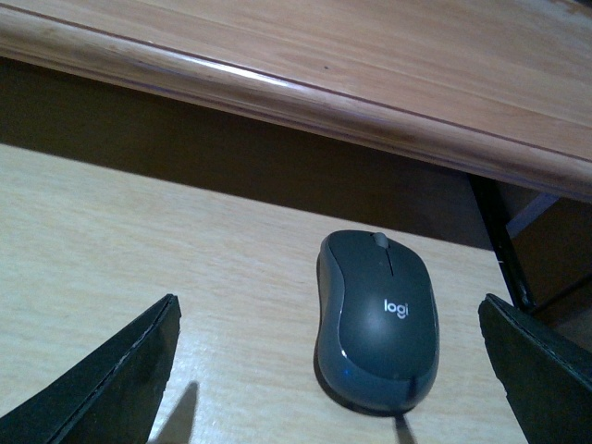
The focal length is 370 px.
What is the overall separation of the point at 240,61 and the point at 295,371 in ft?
0.472

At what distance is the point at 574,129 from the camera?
0.678ft

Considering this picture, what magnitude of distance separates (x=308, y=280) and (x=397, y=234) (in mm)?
73

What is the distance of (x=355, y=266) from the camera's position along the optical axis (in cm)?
17.3

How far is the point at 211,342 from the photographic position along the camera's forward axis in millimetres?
163

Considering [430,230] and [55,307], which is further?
[430,230]

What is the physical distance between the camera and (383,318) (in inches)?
6.08

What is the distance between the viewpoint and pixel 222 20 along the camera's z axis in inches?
7.60

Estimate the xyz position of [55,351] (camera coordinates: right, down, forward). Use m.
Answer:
(-0.097, 0.050, 0.146)

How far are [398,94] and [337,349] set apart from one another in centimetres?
12.6

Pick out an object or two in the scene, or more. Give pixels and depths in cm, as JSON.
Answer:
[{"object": "pale wooden pull-out shelf", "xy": [139, 240], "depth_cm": 18.8}]

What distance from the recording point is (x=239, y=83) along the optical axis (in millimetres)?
167

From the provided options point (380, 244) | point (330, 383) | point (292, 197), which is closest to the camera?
point (330, 383)

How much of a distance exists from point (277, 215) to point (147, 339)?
5.67 inches

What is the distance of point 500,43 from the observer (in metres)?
0.273

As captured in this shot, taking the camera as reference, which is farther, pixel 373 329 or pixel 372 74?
pixel 372 74

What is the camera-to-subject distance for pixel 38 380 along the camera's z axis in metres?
0.139

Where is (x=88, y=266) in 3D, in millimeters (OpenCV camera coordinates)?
(-98, 19, 173)
